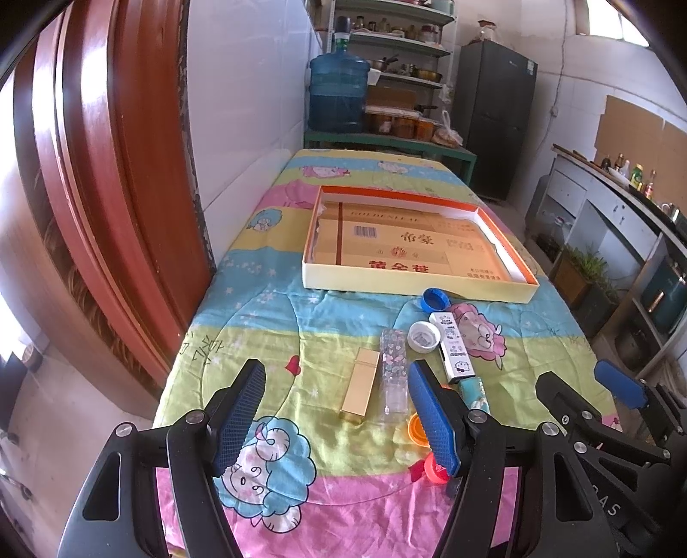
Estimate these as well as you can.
Distance of point [306, 484] from the lens? Reply in plain English. -> Roughly 0.146 metres.
Distance of point [346, 313] from the lens? Reply in plain English. -> Roughly 0.261 metres.
Distance of point [136, 301] from the lens? Reply in plain English. -> Roughly 0.209 metres.
Distance of point [518, 155] from the lens? Reply in plain English. -> Roughly 1.702 metres.
Distance of point [343, 207] from the lens? Reply in plain English. -> Roughly 0.428 metres.
Distance of point [452, 239] from the lens? Reply in plain English. -> Roughly 0.376 metres.
